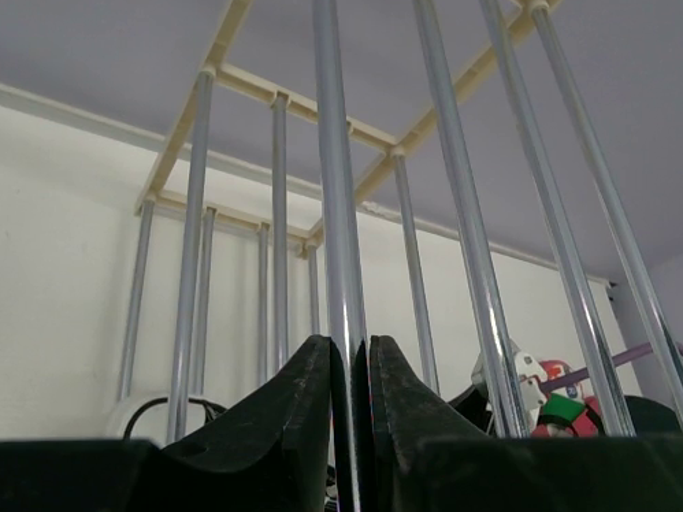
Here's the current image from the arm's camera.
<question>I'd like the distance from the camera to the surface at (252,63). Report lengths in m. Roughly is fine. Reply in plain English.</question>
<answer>The estimated depth of the surface at (252,63) from the camera is 0.51 m.</answer>
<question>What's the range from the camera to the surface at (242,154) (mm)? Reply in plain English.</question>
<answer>The estimated depth of the surface at (242,154) from the camera is 607 mm.</answer>
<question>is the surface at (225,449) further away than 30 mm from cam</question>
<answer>Yep</answer>
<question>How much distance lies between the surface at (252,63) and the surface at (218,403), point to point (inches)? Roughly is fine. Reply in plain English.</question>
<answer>Taking depth into account, the surface at (252,63) and the surface at (218,403) are 12 in apart.</answer>
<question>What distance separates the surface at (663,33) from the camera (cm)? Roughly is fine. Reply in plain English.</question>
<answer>The depth of the surface at (663,33) is 50 cm.</answer>
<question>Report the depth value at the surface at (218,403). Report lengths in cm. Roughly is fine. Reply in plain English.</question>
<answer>The camera is separated from the surface at (218,403) by 46 cm.</answer>
